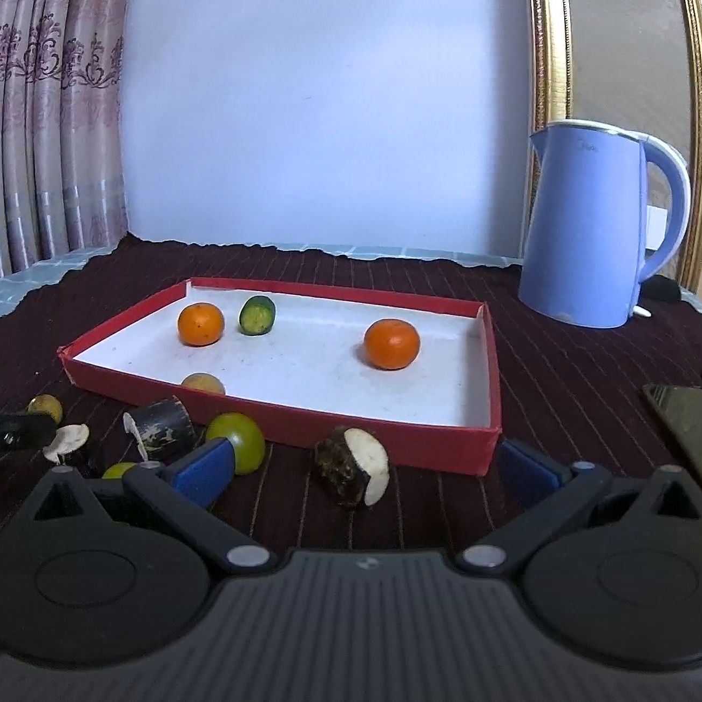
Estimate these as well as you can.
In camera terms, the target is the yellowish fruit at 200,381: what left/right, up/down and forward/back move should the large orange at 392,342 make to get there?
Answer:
12.3 cm left, then 2.4 cm down, then 5.4 cm back
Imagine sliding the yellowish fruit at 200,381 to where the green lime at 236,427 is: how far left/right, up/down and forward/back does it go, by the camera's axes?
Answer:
3.7 cm right, then 1.9 cm down, then 4.0 cm back
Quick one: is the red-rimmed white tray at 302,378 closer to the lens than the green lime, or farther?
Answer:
farther
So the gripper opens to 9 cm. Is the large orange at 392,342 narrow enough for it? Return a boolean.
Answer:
true
